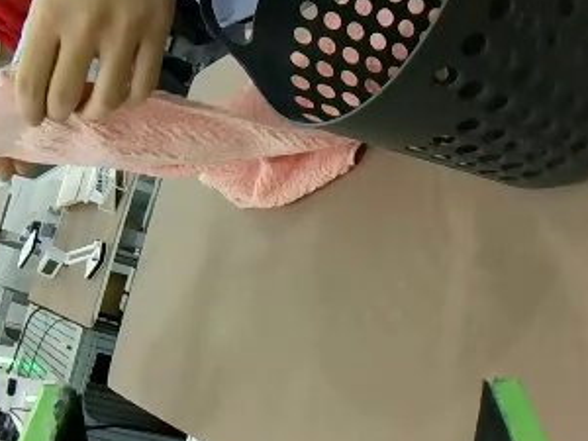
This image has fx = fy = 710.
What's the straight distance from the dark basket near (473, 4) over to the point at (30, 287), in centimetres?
280.2 cm
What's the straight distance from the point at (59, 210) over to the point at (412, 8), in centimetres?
245.3 cm
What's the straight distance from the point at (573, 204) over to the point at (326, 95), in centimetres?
19.7 cm
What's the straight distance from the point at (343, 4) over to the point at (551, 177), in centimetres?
20.5 cm
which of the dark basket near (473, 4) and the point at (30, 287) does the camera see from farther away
the point at (30, 287)
